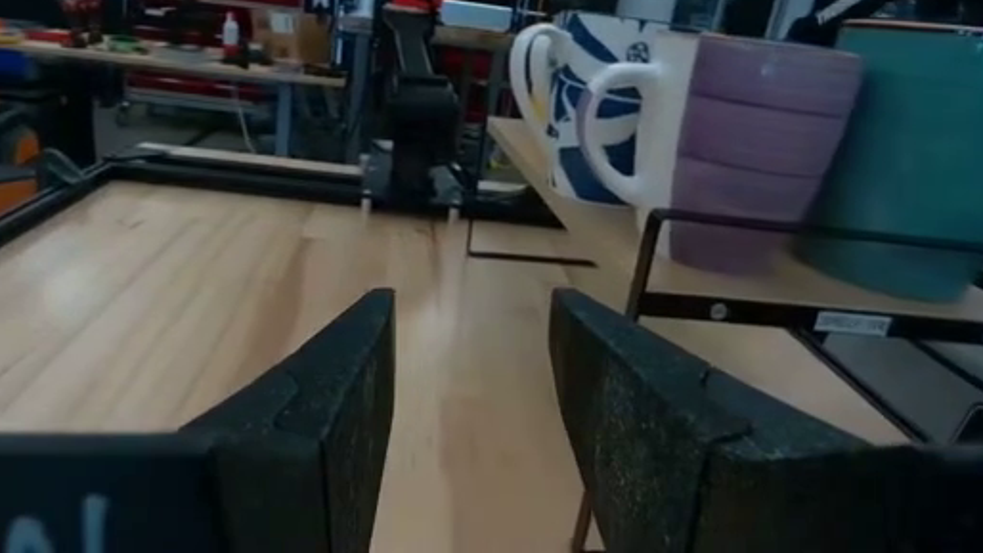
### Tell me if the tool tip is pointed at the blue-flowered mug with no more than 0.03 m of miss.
No

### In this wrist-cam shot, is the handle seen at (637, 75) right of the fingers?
Yes

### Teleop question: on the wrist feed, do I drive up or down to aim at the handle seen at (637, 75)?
Up

